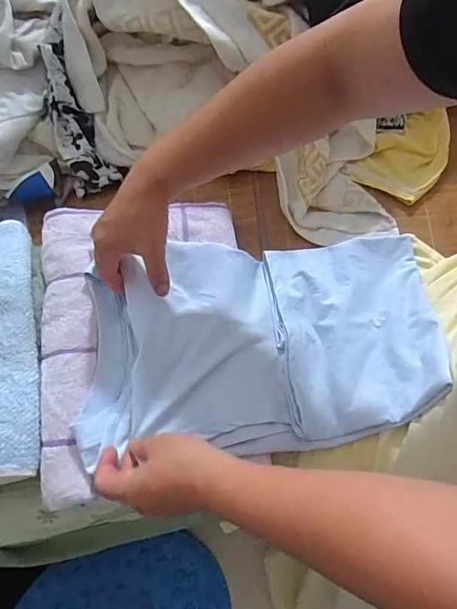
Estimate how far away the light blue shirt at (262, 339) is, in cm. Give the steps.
Edges: (74, 420), (451, 379)
Actual size ~ 43.5 cm
Size in the image = sqrt((451 - 74)**2 + (420 - 379)**2) = 379 px
Focal length ~ 420 px
Distance = focal length * actual size / size in the image = 420 * 43.5 / 379 = 48.2 cm
